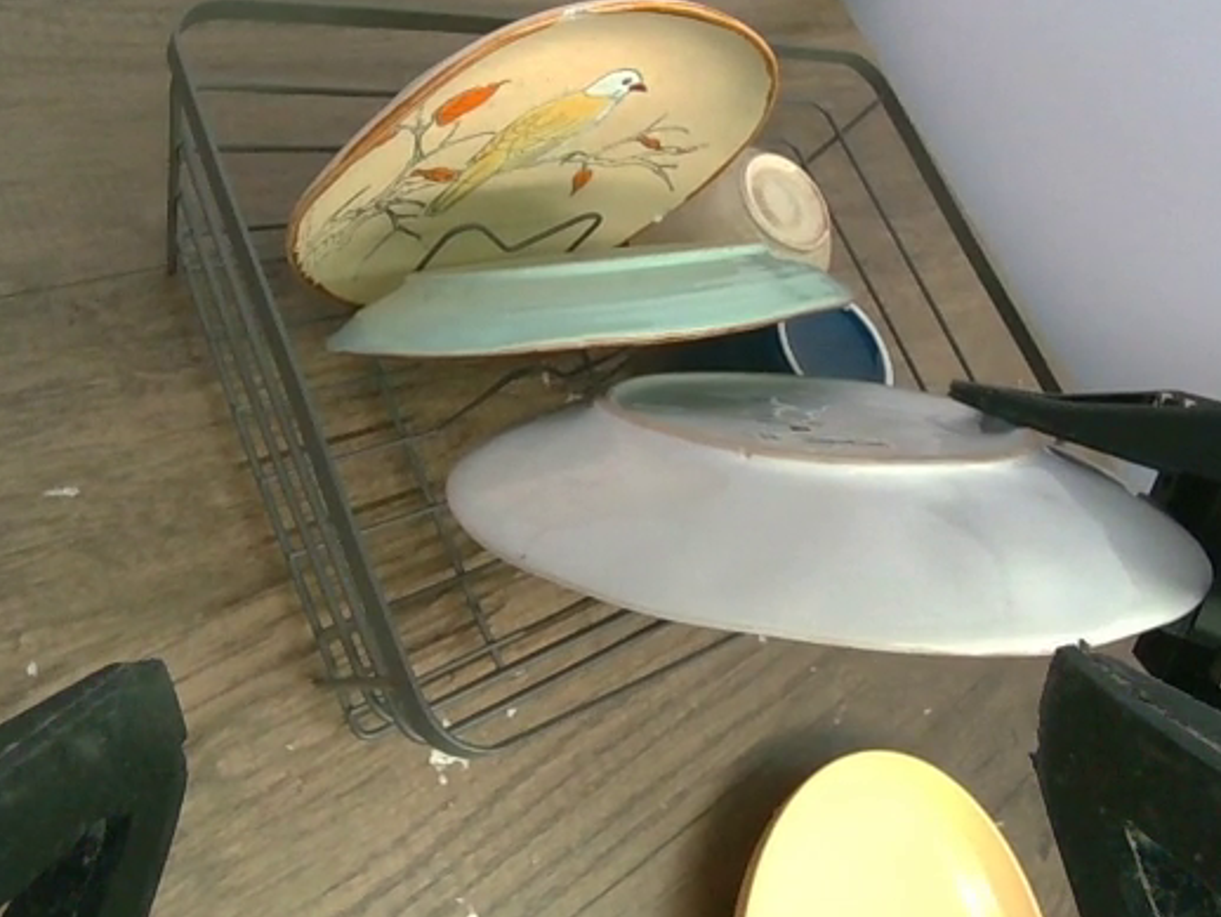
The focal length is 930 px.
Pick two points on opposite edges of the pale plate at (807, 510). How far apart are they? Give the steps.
Real size: about 19.3 cm
Edge pixels: (458, 464), (1206, 558)
Size in the image = sqrt((1206 - 458)^2 + (558 - 464)^2) = 754 px
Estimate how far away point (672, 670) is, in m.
0.423
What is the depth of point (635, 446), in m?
0.233
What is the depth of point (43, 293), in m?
0.339
